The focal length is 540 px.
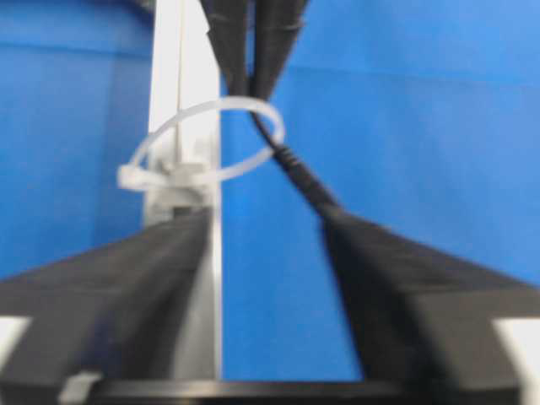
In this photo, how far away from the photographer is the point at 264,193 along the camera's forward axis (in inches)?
9.74

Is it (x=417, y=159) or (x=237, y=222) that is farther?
(x=417, y=159)

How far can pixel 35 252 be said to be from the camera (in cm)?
21.6

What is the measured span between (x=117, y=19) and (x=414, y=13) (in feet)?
0.591

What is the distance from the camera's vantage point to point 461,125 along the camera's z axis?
0.289 m

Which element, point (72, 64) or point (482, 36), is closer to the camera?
point (72, 64)

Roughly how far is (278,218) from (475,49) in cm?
17.8

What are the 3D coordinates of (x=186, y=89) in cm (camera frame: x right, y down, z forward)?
(-3.2, -4.8, 23.3)

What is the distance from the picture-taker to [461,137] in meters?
0.285

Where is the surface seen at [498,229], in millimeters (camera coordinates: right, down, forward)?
(114, 14, 256)

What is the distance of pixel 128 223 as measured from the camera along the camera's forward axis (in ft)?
0.752

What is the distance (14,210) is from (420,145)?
19.6cm

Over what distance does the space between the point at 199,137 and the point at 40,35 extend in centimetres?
12.3

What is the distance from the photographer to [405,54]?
313 mm

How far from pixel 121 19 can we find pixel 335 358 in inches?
8.27

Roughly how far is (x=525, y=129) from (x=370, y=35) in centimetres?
10.2

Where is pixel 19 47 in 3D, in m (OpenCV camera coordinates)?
(-0.123, -0.077, 0.273)

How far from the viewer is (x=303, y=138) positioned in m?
0.268

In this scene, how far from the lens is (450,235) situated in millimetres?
250

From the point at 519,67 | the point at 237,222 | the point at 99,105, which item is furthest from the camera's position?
the point at 519,67

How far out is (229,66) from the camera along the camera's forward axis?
0.558ft

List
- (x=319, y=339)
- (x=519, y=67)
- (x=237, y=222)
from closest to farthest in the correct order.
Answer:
(x=319, y=339) → (x=237, y=222) → (x=519, y=67)
